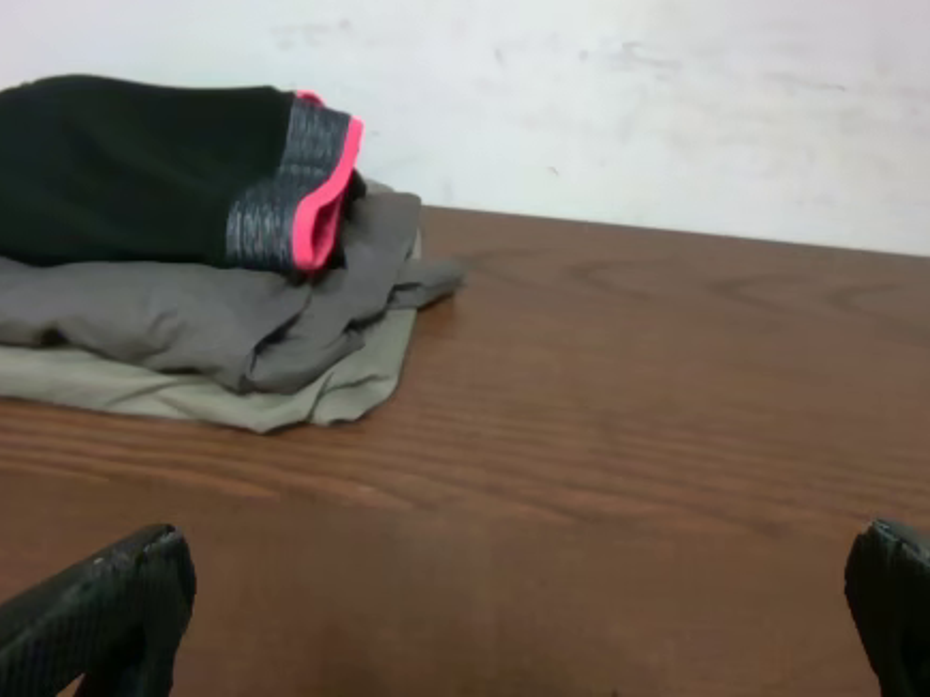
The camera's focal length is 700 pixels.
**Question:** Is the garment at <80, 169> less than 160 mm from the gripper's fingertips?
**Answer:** nope

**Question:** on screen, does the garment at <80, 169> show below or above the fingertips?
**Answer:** above

